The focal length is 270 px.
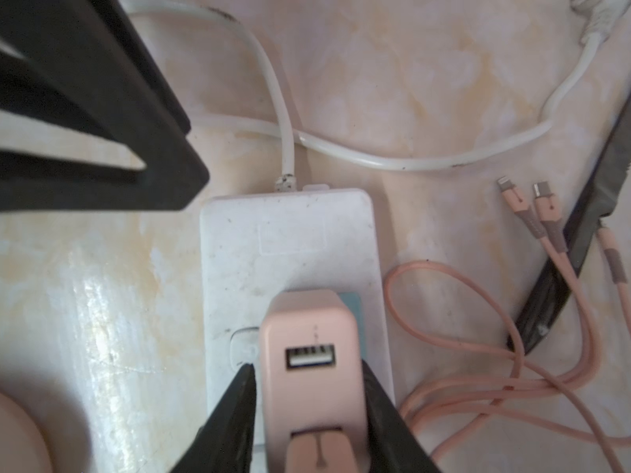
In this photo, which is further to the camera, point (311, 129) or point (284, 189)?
point (311, 129)

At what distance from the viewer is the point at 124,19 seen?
0.218 feet

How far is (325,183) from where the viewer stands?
5.91 inches

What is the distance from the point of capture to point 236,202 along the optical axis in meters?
0.113

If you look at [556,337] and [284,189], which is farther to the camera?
[556,337]

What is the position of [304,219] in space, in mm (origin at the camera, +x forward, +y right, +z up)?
(117, -5, 7)

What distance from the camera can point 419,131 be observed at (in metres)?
0.163

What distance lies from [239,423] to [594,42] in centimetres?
28.0

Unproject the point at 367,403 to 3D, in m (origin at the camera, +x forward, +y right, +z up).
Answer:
(0.081, 0.015, -0.046)

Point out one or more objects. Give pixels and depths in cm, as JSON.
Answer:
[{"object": "serrated knife", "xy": [605, 176], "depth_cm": 17.4}, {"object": "peach-pink plug", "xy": [309, 328], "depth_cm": 7.5}]

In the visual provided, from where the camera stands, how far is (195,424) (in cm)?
13.0

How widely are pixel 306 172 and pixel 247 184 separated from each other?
0.034 meters

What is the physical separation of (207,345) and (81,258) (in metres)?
0.083

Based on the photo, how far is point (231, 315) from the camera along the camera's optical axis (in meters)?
0.108

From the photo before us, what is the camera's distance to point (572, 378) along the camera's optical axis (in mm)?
148

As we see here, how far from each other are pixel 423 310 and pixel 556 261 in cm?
8.2

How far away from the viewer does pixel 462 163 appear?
134mm

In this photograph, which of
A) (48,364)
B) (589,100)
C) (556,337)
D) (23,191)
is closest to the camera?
(23,191)
